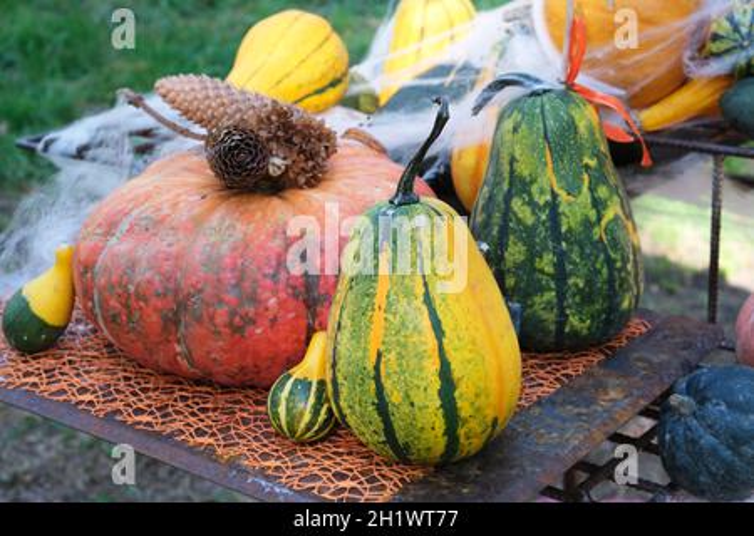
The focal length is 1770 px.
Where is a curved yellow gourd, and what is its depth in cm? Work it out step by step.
Pixel: (294, 61)
Edges: (238, 49), (347, 72)
Size in the image = sqrt((347 - 238)**2 + (72 - 49)**2) = 111 px
Actual size ~ 10.4 cm
Distance from the camera = focal length * actual size / size in the image = 1770 * 10.4 / 111 = 165.8 cm
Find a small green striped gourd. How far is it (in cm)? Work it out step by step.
Pixel: (421, 332)
Edges: (434, 463), (444, 101)
Size in the image = sqrt((444 - 434)**2 + (463 - 101)**2) = 362 px
Actual size ~ 23.7 cm
Distance from the camera = focal length * actual size / size in the image = 1770 * 23.7 / 362 = 115.9 cm
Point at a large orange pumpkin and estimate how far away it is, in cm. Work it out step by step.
Pixel: (218, 265)
Edges: (84, 309), (429, 191)
Size in the image = sqrt((429 - 84)**2 + (309 - 191)**2) = 365 px
Actual size ~ 26.9 cm
Distance from the camera = focal length * actual size / size in the image = 1770 * 26.9 / 365 = 130.4 cm
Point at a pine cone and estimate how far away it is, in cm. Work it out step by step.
Pixel: (257, 118)
Edges: (158, 81), (325, 161)
Size in the image = sqrt((325 - 158)**2 + (161 - 81)**2) = 185 px
Actual size ~ 14.1 cm
Distance from the camera = focal length * actual size / size in the image = 1770 * 14.1 / 185 = 134.9 cm
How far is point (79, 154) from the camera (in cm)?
168.6
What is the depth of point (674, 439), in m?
1.271
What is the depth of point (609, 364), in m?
1.331
